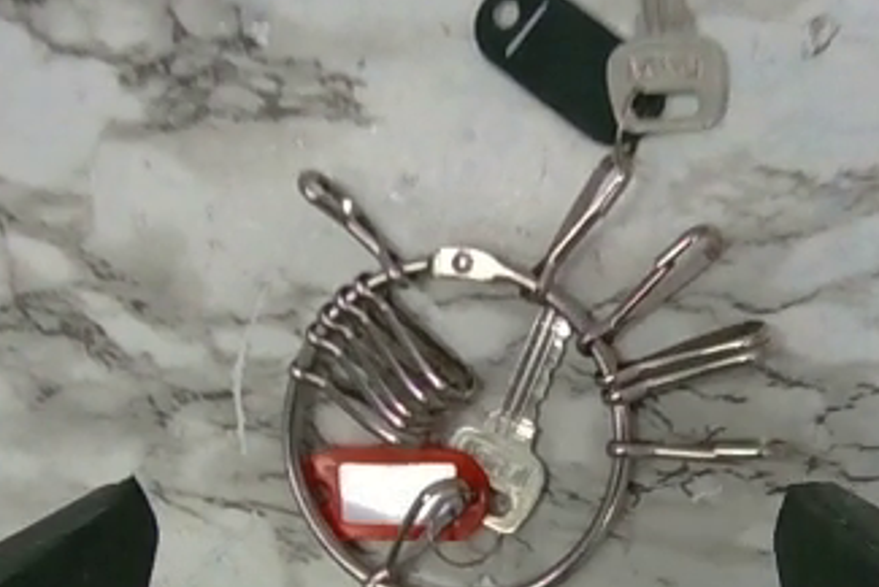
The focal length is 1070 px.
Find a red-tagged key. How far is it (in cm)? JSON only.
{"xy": [363, 482], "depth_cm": 25.5}
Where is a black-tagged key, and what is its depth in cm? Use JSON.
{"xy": [539, 36], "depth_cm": 23.9}
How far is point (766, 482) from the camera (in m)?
0.232
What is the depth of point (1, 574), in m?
0.106
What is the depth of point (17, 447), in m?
0.283
